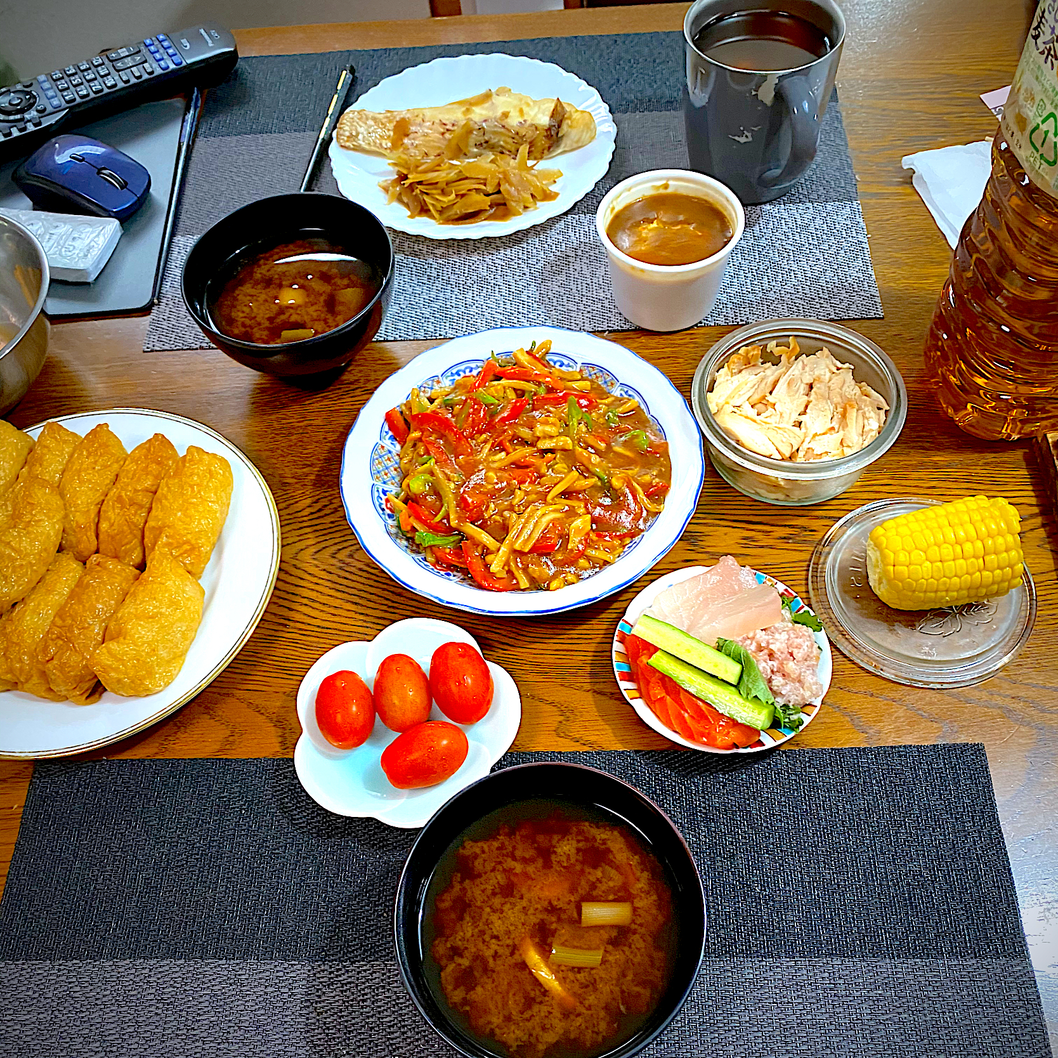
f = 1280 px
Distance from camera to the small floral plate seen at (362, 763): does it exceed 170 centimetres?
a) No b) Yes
a) No

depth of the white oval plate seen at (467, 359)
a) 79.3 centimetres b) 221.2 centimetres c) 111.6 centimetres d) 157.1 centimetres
a) 79.3 centimetres

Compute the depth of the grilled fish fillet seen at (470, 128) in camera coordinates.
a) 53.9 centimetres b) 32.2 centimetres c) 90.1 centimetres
c) 90.1 centimetres

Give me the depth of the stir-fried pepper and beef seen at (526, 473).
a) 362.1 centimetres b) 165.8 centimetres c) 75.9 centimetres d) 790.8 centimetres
c) 75.9 centimetres

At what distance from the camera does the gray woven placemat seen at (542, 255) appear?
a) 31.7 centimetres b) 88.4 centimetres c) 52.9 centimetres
b) 88.4 centimetres

